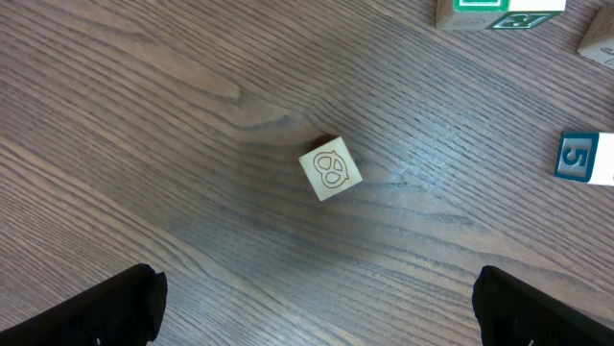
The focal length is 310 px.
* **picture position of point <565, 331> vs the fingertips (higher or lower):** Lower.
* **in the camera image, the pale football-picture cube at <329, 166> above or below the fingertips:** Above.
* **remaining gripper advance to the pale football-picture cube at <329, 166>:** 10 cm.
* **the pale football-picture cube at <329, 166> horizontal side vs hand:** Right.
